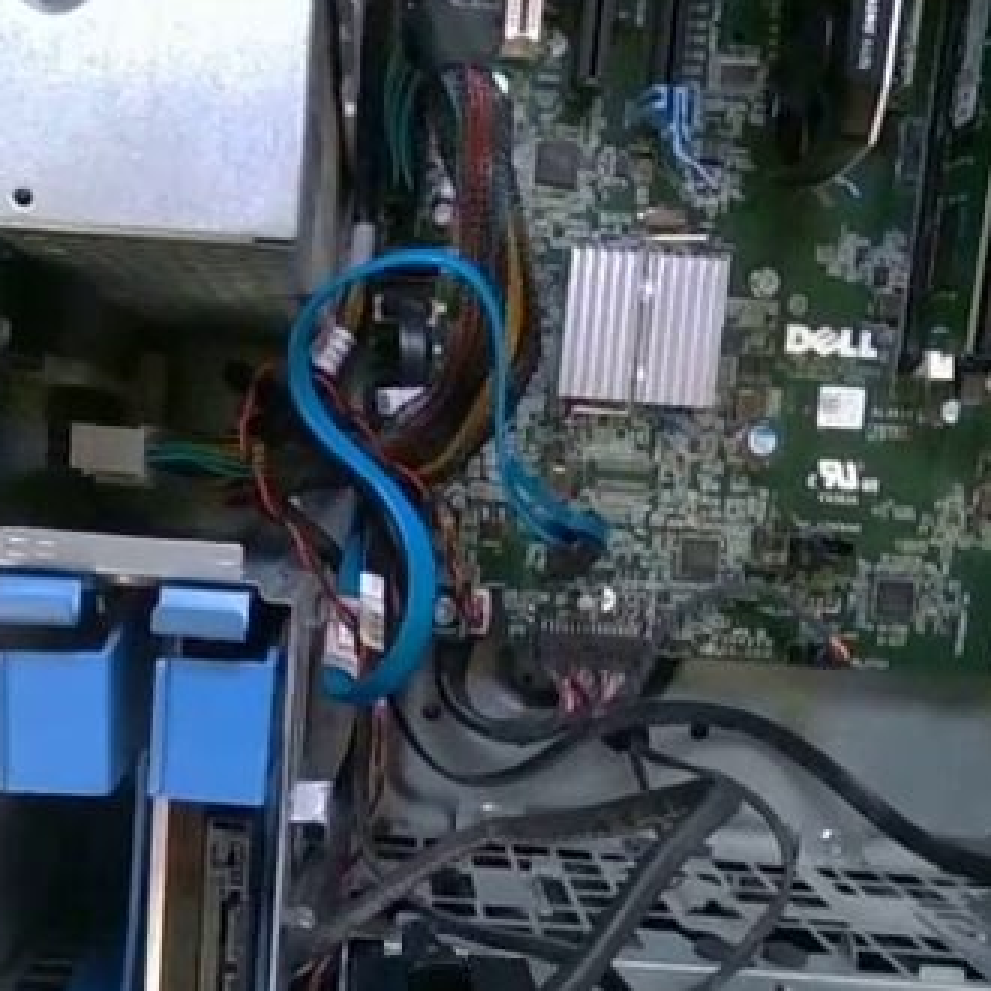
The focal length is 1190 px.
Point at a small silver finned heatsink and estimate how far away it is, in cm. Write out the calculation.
Pixel: (647, 304)
Edge pixels: (636, 405), (651, 243)
Size in pixels = √((651 - 636)² + (405 - 243)²) = 163 px
Real size ≈ 4.3 cm
Depth = focal length · real size / size in pixels = 1190 · 4.3 / 163 = 31.4 cm
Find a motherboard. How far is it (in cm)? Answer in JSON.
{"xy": [881, 367], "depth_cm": 33.1}
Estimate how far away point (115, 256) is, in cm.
21.7
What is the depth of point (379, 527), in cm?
30.0
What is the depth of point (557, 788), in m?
0.361
